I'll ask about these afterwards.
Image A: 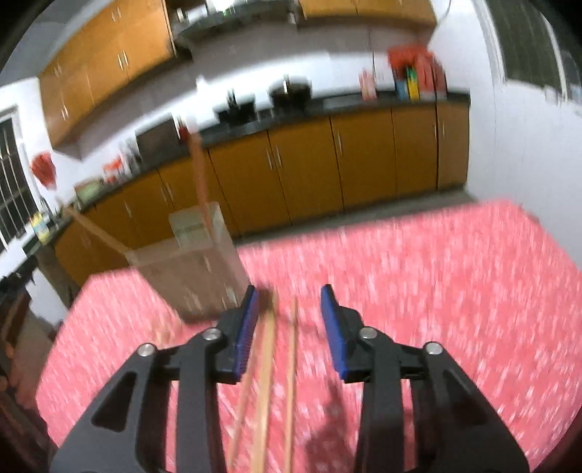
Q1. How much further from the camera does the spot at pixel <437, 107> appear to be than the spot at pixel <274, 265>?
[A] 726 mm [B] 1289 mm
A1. [A]

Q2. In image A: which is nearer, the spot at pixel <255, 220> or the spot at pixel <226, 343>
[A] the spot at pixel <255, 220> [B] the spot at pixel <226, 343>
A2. [B]

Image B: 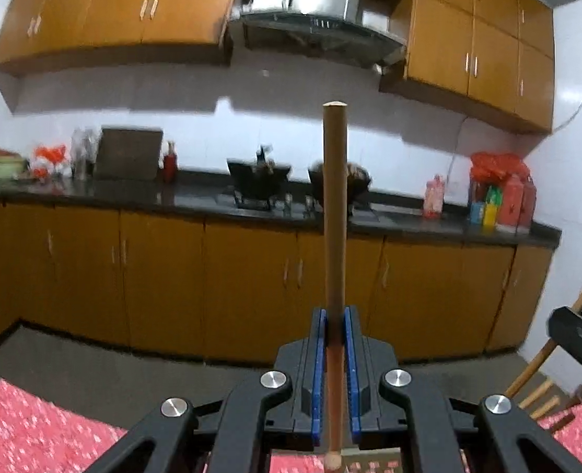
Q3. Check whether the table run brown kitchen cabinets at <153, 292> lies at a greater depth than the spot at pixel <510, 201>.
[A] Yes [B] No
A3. [B]

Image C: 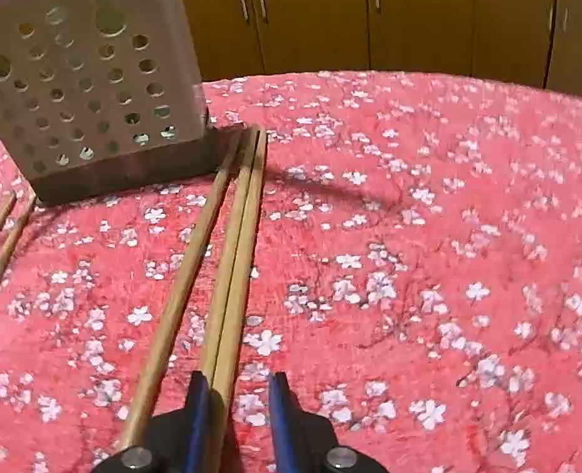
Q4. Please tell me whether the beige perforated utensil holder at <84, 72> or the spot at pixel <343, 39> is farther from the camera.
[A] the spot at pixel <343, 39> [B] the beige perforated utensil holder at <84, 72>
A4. [A]

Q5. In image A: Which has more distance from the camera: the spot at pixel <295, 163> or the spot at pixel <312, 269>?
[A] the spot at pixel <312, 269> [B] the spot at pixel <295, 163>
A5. [B]

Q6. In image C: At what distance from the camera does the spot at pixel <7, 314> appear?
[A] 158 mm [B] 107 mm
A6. [A]

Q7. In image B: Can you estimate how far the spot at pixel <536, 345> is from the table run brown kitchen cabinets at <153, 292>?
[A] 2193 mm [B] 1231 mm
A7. [A]

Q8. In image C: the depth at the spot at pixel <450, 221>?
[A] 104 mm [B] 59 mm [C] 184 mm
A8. [C]

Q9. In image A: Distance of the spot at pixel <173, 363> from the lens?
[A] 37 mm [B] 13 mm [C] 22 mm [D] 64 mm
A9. [D]

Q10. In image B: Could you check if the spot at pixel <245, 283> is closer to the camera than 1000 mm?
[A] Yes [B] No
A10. [B]

